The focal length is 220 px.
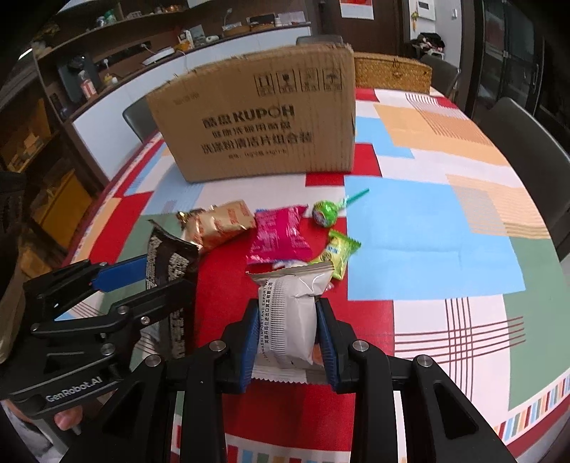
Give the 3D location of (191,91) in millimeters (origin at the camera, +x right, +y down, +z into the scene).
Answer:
(-100, -159, 170)

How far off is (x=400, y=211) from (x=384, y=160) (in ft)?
0.311

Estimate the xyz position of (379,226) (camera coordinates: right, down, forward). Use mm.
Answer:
(91, -19, 205)

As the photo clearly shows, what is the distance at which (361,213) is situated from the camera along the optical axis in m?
0.217

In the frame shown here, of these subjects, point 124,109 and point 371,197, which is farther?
point 124,109

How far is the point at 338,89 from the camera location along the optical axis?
0.536ft

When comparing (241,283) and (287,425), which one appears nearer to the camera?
(287,425)

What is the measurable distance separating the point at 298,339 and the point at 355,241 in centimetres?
11.7

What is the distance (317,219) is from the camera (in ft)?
0.670

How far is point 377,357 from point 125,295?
0.266 meters

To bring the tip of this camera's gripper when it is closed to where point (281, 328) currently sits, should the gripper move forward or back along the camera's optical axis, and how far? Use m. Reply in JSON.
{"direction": "back", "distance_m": 0.030}

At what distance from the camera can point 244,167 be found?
0.850 ft

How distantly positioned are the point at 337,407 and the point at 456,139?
448mm

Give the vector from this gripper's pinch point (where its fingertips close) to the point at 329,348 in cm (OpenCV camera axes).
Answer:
(1.5, 0.3, -5.3)

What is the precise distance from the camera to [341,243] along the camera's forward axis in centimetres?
18.5

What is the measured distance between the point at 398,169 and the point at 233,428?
0.329 m

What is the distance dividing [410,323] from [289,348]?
113 millimetres

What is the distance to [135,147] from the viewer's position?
2.870 feet

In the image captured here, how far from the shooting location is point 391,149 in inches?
10.85

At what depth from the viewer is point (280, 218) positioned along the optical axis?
0.192 metres

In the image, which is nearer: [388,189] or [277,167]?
[388,189]

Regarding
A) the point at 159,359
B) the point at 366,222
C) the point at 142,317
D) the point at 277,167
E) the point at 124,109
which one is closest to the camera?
the point at 159,359

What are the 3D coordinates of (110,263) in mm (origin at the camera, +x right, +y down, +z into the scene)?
(-255, 26, 238)

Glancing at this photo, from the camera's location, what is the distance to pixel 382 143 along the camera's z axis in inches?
11.29

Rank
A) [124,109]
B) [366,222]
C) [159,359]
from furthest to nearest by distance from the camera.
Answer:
[124,109]
[366,222]
[159,359]

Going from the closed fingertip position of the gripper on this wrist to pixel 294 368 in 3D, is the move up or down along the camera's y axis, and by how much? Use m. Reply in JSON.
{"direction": "down", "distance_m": 0.024}

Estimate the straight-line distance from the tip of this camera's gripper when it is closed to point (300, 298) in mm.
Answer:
27
